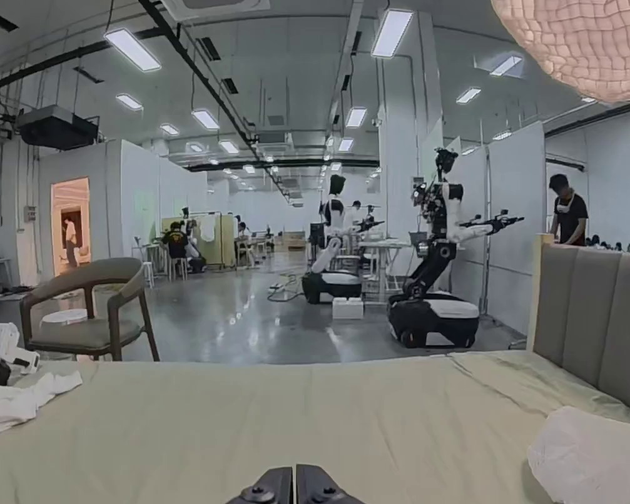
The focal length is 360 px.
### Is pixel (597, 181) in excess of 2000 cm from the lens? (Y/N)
N.

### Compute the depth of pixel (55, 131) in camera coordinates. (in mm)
5540

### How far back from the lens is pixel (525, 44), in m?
1.097

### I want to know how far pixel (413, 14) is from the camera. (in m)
3.446

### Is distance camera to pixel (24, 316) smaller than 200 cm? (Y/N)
Y.

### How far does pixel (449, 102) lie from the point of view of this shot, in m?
7.038

